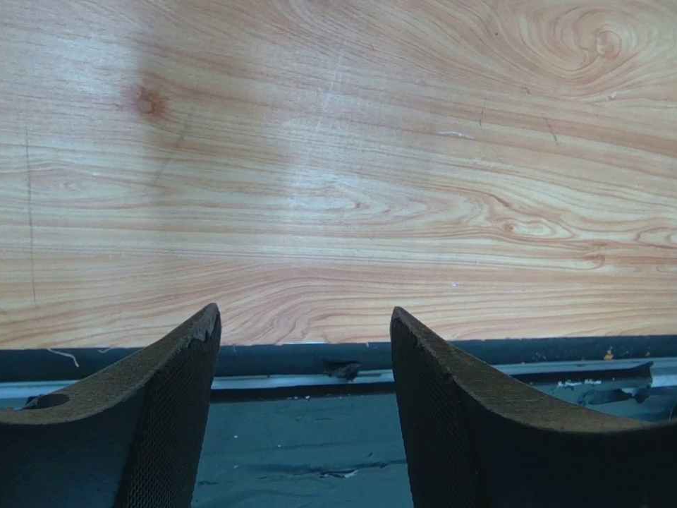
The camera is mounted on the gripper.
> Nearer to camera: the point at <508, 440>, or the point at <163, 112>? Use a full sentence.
Checking the point at <508, 440> against the point at <163, 112>, the one with less depth is the point at <508, 440>.
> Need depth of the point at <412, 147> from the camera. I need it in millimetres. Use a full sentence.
In this image, the depth of the point at <412, 147> is roughly 208 millimetres.
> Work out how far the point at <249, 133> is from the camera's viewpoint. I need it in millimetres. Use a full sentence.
In camera coordinates, the point at <249, 133> has a depth of 183 millimetres.
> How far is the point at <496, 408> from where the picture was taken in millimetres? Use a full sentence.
The point at <496, 408> appears at a camera distance of 74 millimetres.
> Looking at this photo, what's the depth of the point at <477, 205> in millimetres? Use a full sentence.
Along the camera's viewing axis, the point at <477, 205> is 235 millimetres out.
